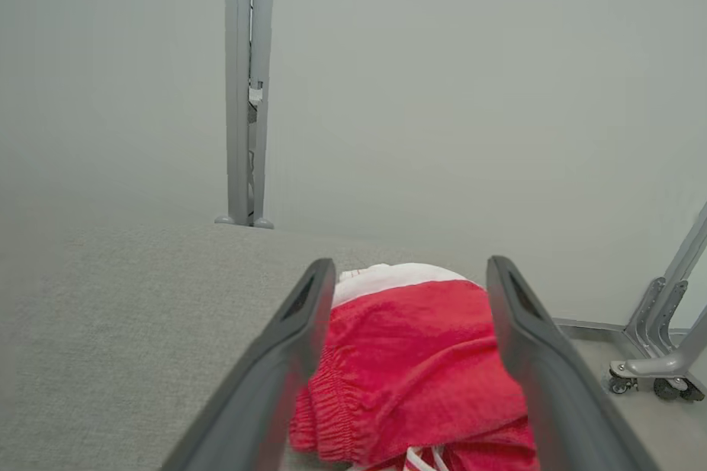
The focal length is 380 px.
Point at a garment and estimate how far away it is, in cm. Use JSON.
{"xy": [410, 386], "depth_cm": 22.0}
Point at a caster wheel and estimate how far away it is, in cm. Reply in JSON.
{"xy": [665, 390], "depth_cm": 84.7}
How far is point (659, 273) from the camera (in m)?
0.91
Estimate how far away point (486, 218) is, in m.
0.80
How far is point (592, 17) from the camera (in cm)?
64.8
